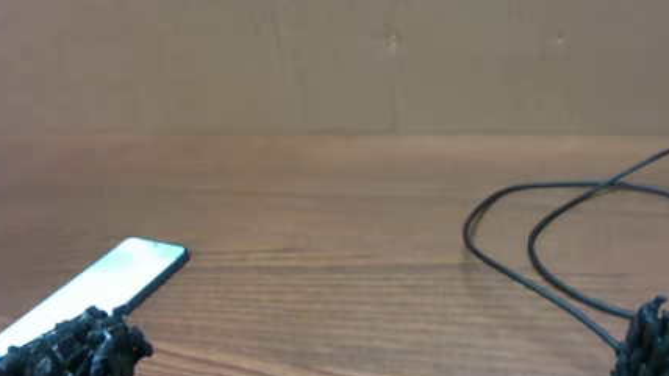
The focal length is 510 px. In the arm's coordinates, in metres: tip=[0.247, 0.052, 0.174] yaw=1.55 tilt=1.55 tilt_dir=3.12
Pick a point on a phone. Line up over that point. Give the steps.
Phone: pixel (121, 280)
Spot straight below the gripper: below the image
Error right in the image: about -0.231 m
Error up in the image: about 0.256 m
Image right, in the arm's axes = (cos(yaw), sin(yaw)) = (cos(1.55), sin(1.55)) = (0.021, 1.000)
Image up, in the arm's axes = (-sin(yaw), cos(yaw)) = (-1.000, 0.021)
Move = error right * image right + error up * image up = -0.231 * (0.021, 1.000) + 0.256 * (-1.000, 0.021) = (-0.261, -0.226) m
New position = tip + move = (0.247, 0.052) + (-0.261, -0.226) = (-0.014, -0.174) m
Distance to move = sqrt((-0.261)^2 + (-0.226)^2) = 0.345 m
Already lined up (within 0.02 m)? 0.345 >= 0.02, so no
